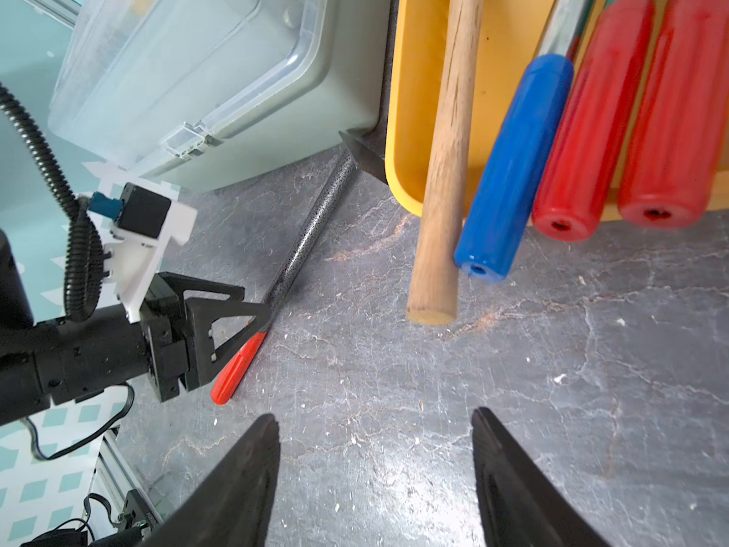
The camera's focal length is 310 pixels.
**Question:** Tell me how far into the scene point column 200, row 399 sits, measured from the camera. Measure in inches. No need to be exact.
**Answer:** 18 inches.

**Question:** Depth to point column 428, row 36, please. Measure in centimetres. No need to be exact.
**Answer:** 25 centimetres.

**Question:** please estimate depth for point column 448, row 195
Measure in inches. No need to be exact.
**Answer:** 6 inches.

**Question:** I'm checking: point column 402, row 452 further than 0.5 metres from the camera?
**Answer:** No.

